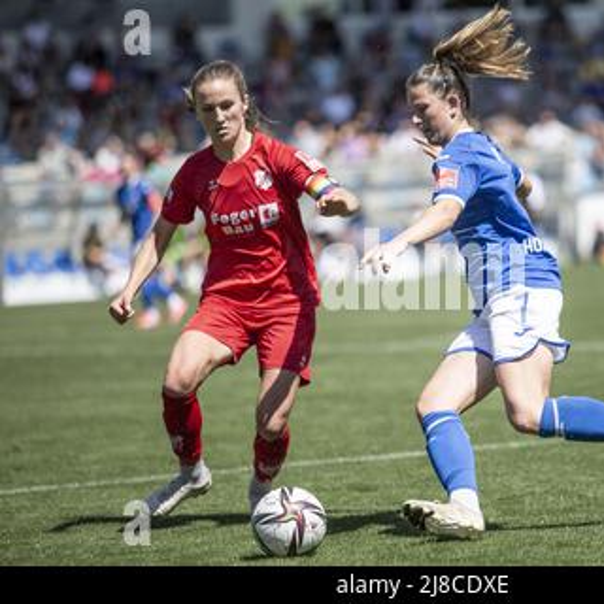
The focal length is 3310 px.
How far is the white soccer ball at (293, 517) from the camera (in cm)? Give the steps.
Endpoints: (251, 521), (327, 521)
True span ≈ 31.6 cm
Span in pixels = 327 - 251 = 76 px
Distance = focal length × true span / span in pixels = 3310 × 31.6 / 76 = 1376.3 cm
